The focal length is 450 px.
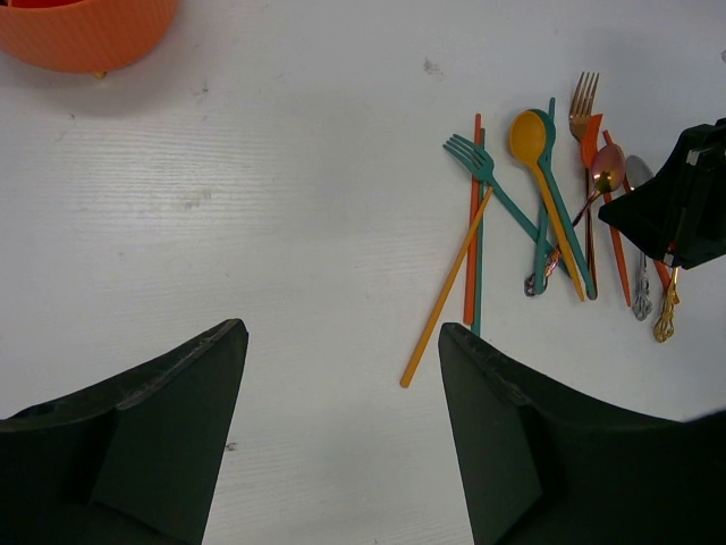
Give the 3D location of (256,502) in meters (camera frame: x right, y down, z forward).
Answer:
(-0.078, 0.171, 0.337)

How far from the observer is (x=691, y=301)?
448 mm

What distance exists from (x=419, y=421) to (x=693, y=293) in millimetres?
320

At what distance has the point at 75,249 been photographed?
314 millimetres

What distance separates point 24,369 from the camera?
0.994 ft

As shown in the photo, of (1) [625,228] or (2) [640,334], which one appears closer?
(1) [625,228]

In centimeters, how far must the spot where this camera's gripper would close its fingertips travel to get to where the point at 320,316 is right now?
20.7

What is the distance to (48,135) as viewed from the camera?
0.31 meters

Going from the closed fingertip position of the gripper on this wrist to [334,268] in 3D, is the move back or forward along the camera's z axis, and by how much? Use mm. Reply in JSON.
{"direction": "forward", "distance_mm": 209}

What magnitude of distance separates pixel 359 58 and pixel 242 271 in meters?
0.20

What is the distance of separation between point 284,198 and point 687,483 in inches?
13.12

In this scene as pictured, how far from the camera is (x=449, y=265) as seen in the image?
0.38 meters

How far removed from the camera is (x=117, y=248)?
0.32 metres

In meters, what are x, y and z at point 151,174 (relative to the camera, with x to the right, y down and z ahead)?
(-0.155, -0.078, 0.328)

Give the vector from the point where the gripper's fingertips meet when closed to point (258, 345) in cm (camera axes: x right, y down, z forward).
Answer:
(-7.2, 3.4, 19.3)

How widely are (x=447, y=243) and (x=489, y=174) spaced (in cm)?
7.2

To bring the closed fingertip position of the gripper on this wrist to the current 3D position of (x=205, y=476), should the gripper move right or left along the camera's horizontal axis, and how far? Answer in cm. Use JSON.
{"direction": "left", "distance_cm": 3.4}

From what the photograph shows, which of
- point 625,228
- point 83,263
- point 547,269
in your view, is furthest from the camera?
point 547,269

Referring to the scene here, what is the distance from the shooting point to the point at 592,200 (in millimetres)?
416

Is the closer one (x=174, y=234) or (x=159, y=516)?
(x=159, y=516)

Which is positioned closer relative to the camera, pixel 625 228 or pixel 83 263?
pixel 83 263

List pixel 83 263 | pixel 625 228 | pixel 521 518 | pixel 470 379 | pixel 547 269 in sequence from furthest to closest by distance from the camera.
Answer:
pixel 547 269, pixel 625 228, pixel 83 263, pixel 470 379, pixel 521 518

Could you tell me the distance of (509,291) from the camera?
0.40m

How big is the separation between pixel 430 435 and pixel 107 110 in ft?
1.18

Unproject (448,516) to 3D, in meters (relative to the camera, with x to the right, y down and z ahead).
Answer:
(0.076, 0.201, 0.375)

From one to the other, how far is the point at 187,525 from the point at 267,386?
244 mm

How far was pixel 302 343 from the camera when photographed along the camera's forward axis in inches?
13.79
